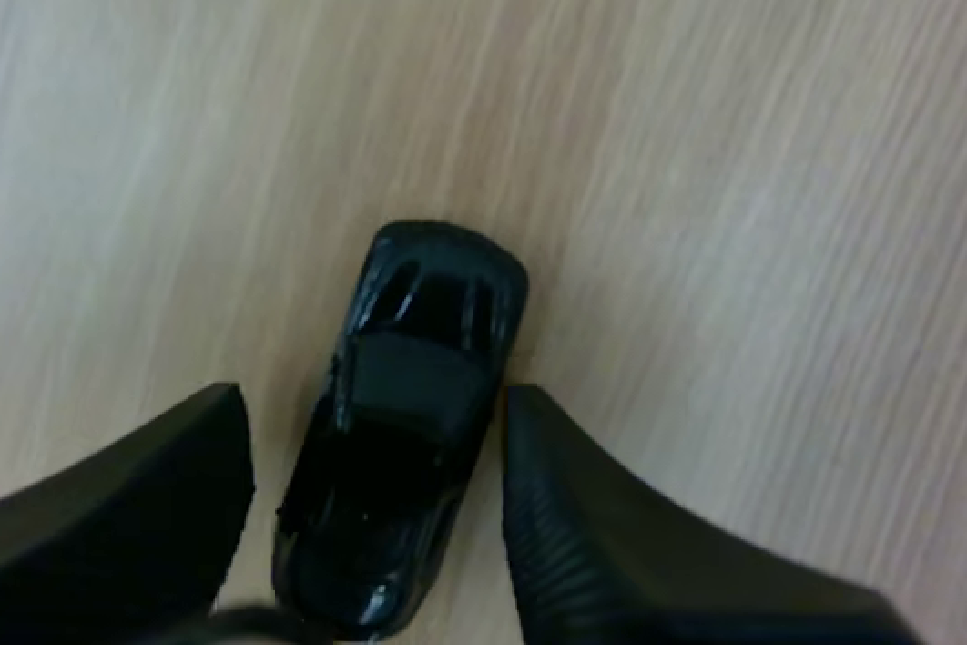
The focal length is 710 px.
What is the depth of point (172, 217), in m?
0.128
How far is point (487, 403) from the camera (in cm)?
11.9
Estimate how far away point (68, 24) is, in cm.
12.6
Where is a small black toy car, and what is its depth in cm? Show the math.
Location: (427, 337)
Edge pixels: (317, 405), (476, 459)
Span in the image = sqrt((476 - 317)^2 + (459 - 405)^2) = 168 px
Real span ≈ 2.8 cm
Depth = focal length * real span / span in the image = 710 * 2.8 / 168 = 11.8 cm
